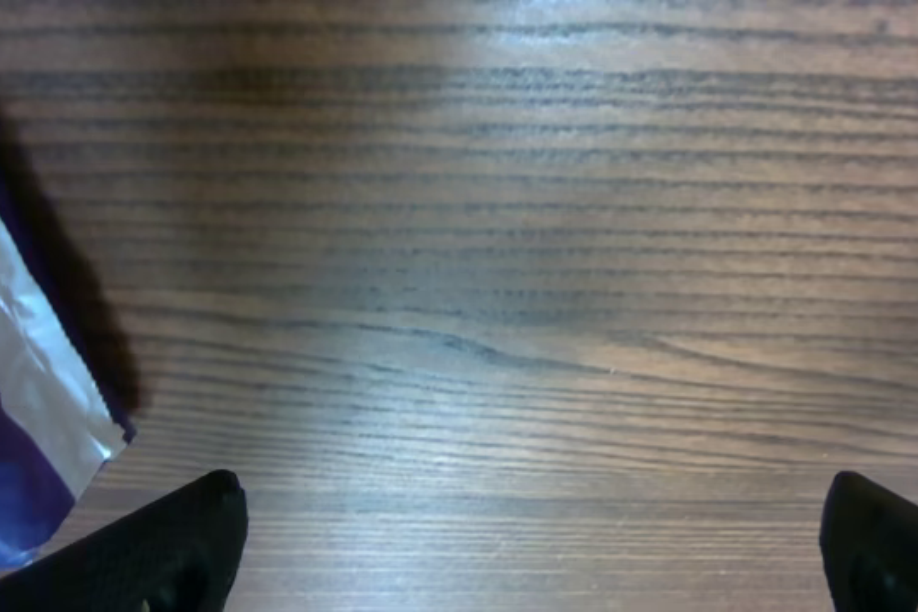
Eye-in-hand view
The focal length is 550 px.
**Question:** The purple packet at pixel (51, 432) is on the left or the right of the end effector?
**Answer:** left

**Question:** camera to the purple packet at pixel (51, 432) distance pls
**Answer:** approx. 13 centimetres

